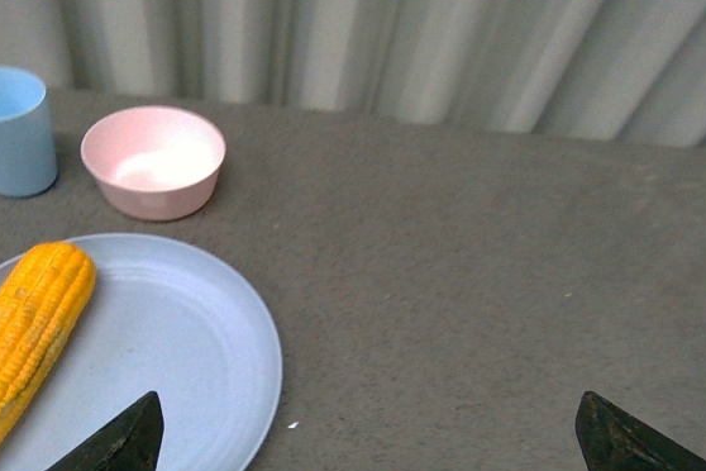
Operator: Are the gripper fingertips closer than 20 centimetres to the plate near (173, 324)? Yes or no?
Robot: no
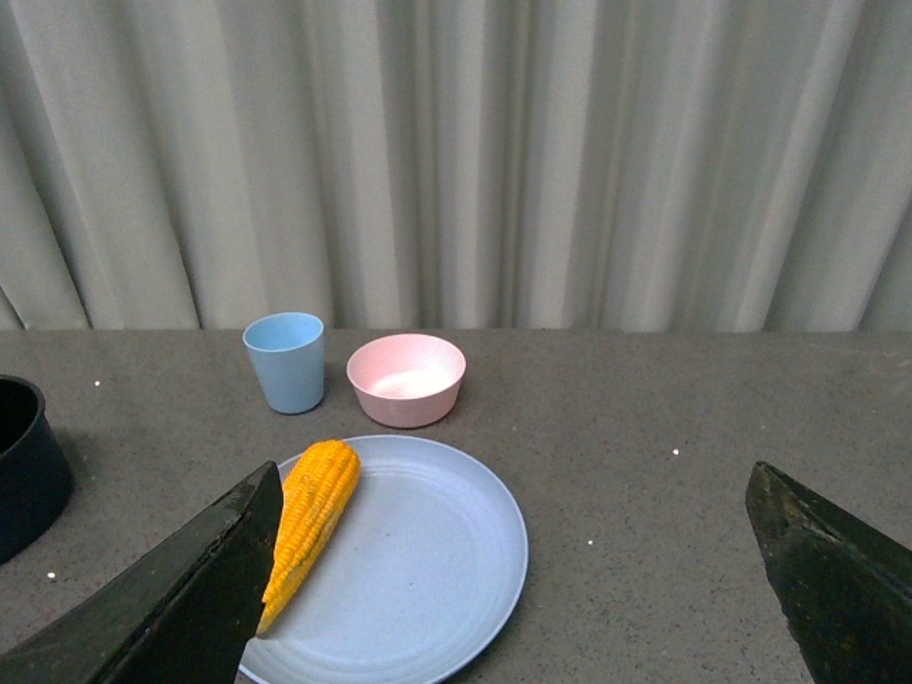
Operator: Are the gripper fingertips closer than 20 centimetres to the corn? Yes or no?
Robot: no
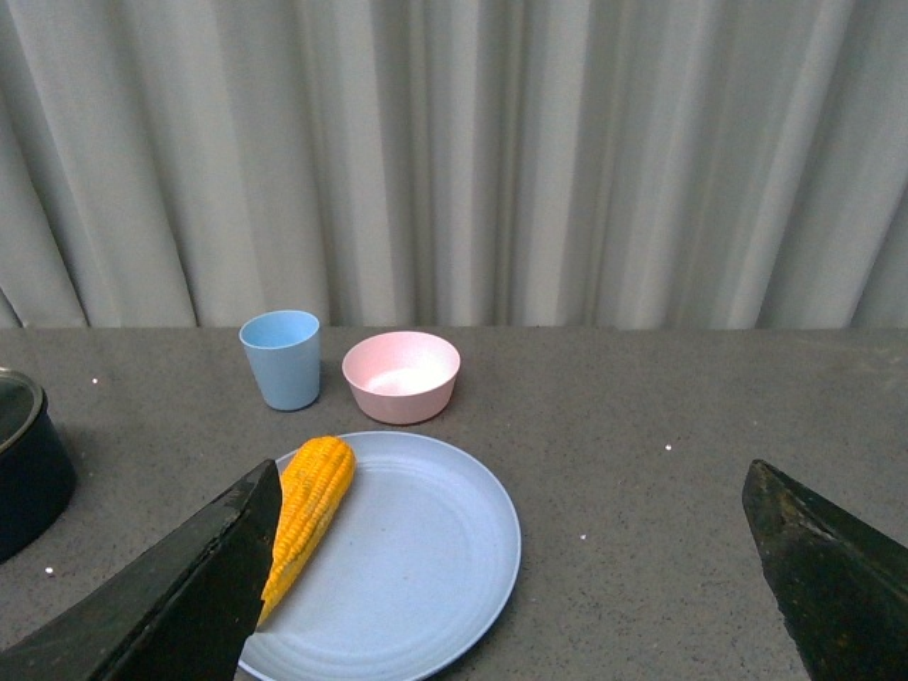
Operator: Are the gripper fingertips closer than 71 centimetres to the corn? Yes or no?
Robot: yes
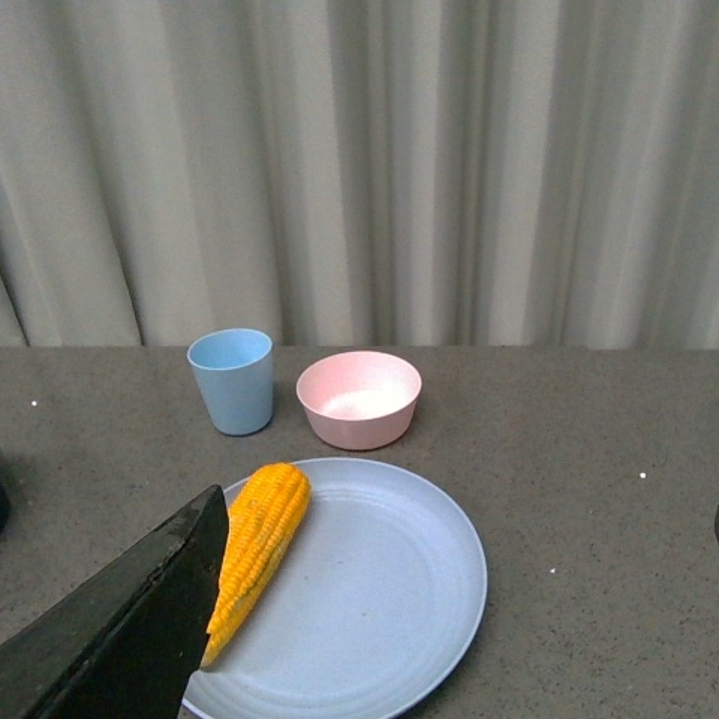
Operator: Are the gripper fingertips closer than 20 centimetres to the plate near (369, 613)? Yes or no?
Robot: no
